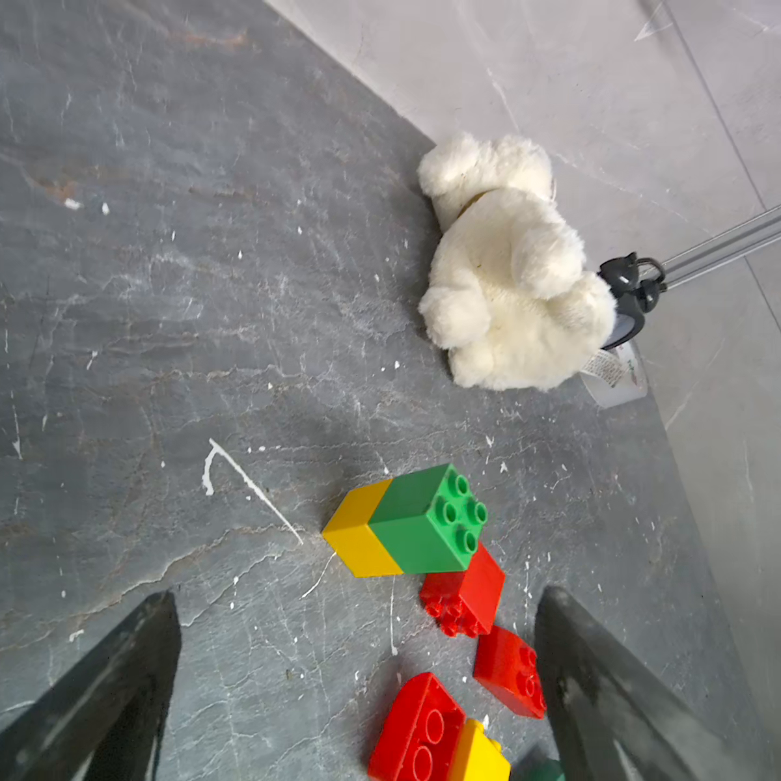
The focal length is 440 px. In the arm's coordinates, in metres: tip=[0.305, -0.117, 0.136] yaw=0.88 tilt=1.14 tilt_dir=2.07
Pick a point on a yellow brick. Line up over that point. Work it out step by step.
Yellow brick: pixel (351, 538)
Going straight down, the gripper lands at: (167, 633)
Gap right in the picture ≈ 0.078 m
Gap up in the picture ≈ 0.041 m
Picture right, in the arm's axes = (cos(yaw), sin(yaw)) = (cos(0.88), sin(0.88)) = (0.637, 0.771)
Picture up, in the arm's axes = (-sin(yaw), cos(yaw)) = (-0.771, 0.637)
Move = gap right × picture right + gap up × picture up = 0.078 × (0.637, 0.771) + 0.041 × (-0.771, 0.637) = (0.018, 0.086) m
Target = tip + move = (0.305, -0.117) + (0.018, 0.086) = (0.323, -0.031) m
Length of the move = √(0.018² + 0.086²) = 0.088 m
Lined up already (within 0.02 m)? 0.088 ≥ 0.02, so no
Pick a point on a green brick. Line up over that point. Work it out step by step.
Green brick: pixel (429, 519)
Going straight down, the gripper lands at: (167, 633)
Gap right in the picture ≈ 0.076 m
Gap up in the picture ≈ 0.040 m
Picture right, in the arm's axes = (cos(yaw), sin(yaw)) = (cos(0.88), sin(0.88)) = (0.637, 0.771)
Picture up, in the arm's axes = (-sin(yaw), cos(yaw)) = (-0.771, 0.637)
Move = gap right × picture right + gap up × picture up = 0.076 × (0.637, 0.771) + 0.040 × (-0.771, 0.637) = (0.018, 0.084) m
Target = tip + move = (0.305, -0.117) + (0.018, 0.084) = (0.323, -0.033) m
Length of the move = √(0.018² + 0.084²) = 0.086 m
Lined up already (within 0.02 m)? 0.086 ≥ 0.02, so no
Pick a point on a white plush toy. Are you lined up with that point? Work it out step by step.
White plush toy: pixel (516, 307)
Going straight down, the gripper lands at: (167, 633)
Gap right in the picture ≈ 0.200 m
Gap up in the picture ≈ 0.210 m
Picture right, in the arm's axes = (cos(yaw), sin(yaw)) = (cos(0.88), sin(0.88)) = (0.637, 0.771)
Picture up, in the arm's axes = (-sin(yaw), cos(yaw)) = (-0.771, 0.637)
Move = gap right × picture right + gap up × picture up = 0.200 × (0.637, 0.771) + 0.210 × (-0.771, 0.637) = (-0.035, 0.288) m
Target = tip + move = (0.305, -0.117) + (-0.035, 0.288) = (0.270, 0.171) m
Length of the move = √((-0.035)² + 0.288²) = 0.290 m
Lined up (within 0.02 m)? 0.290 ≥ 0.02, so no
